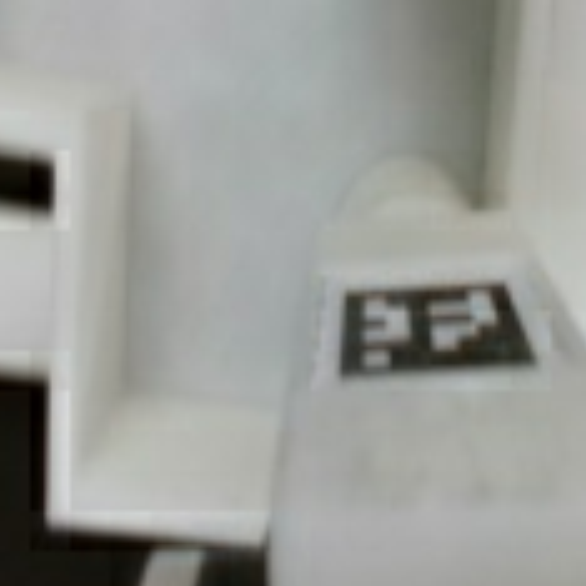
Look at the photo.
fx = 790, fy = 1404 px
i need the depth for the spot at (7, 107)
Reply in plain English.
Looking through the camera, the spot at (7, 107) is about 5.0 inches away.

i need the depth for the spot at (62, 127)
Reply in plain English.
Looking through the camera, the spot at (62, 127) is about 4.8 inches away.

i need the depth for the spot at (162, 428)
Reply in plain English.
Looking through the camera, the spot at (162, 428) is about 5.6 inches away.

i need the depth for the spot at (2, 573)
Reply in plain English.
Looking through the camera, the spot at (2, 573) is about 6.3 inches away.

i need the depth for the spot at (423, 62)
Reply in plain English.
Looking through the camera, the spot at (423, 62) is about 5.5 inches away.

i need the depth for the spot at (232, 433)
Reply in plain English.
Looking through the camera, the spot at (232, 433) is about 5.6 inches away.

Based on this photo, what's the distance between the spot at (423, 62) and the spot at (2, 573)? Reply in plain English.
The actual distance between the spot at (423, 62) and the spot at (2, 573) is close to 3.8 inches.

